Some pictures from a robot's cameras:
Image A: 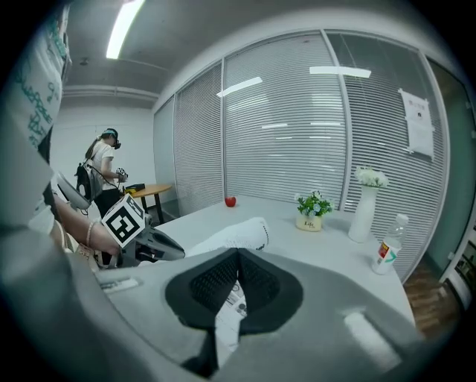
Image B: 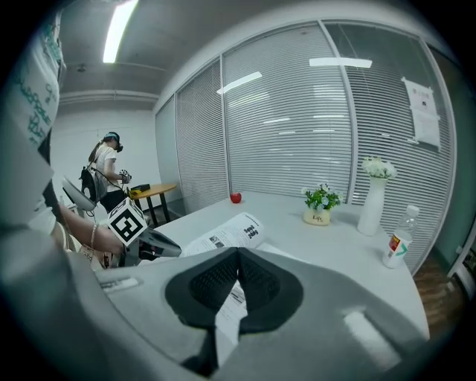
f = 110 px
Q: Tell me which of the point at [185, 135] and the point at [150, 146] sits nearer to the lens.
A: The point at [185, 135].
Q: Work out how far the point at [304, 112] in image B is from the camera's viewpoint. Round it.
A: 68cm.
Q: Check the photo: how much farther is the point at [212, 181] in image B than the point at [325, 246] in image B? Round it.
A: 111cm.
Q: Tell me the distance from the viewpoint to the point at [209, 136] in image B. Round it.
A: 128cm.
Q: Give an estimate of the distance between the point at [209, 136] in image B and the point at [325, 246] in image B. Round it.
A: 146cm.
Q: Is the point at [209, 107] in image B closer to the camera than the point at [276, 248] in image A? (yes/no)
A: No.
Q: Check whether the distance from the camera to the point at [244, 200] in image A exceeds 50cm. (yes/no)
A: Yes.
